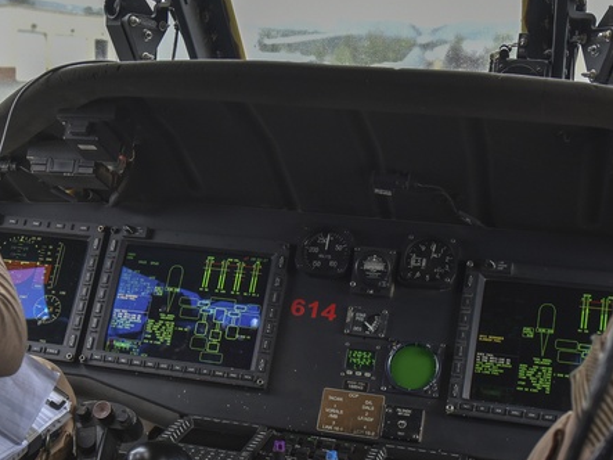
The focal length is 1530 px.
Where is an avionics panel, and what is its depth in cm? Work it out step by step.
Pixel: (188, 308)
Opposite edges: (94, 308), (280, 309)
Apparent size = √((280 - 94)² + (309 - 308)²) = 186 px
Physical size ≈ 29.3 cm
Distance from the camera = focal length × physical size / apparent size = 1530 × 29.3 / 186 = 241.0 cm
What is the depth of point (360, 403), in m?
2.292
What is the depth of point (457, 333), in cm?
228.5
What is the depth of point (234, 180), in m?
2.408
